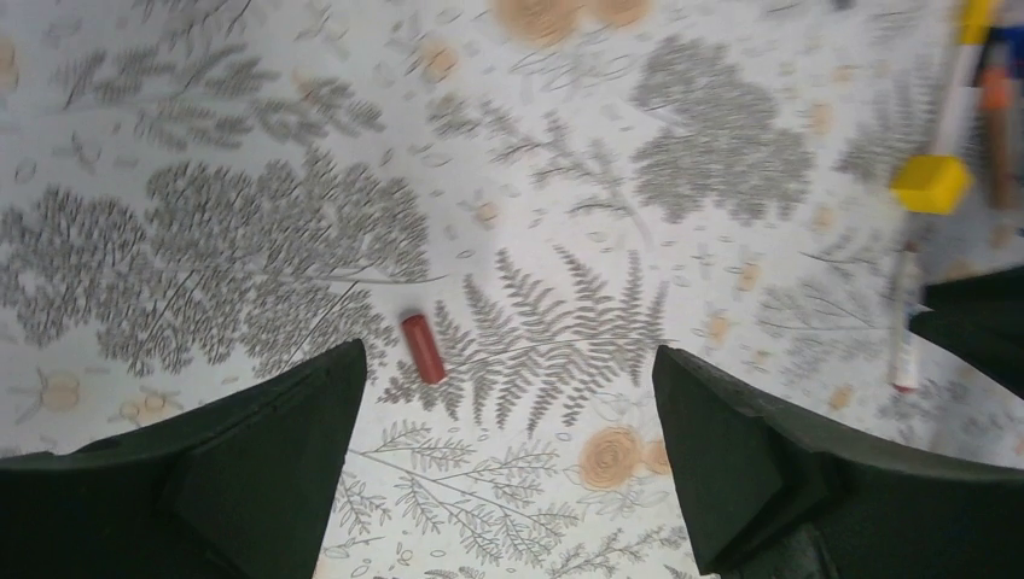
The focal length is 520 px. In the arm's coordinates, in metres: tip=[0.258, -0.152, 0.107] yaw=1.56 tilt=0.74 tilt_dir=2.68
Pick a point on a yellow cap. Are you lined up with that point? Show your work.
Yellow cap: pixel (929, 186)
Where the gripper would land if lowered vertically: (431, 292)
Error right in the image ≈ 0.292 m
Error up in the image ≈ 0.049 m
Image right, in the arm's axes = (cos(yaw), sin(yaw)) = (cos(1.56), sin(1.56)) = (0.011, 1.000)
Image up, in the arm's axes = (-sin(yaw), cos(yaw)) = (-1.000, 0.011)
Move = error right · image right + error up · image up = 0.292 · (0.011, 1.000) + 0.049 · (-1.000, 0.011) = (-0.046, 0.293) m
Goal = tip + move = (0.258, -0.152) + (-0.046, 0.293) = (0.212, 0.141) m
Distance to move = √((-0.046)² + 0.293²) = 0.297 m
Lined up (within 0.02 m)? 0.297 ≥ 0.02, so no
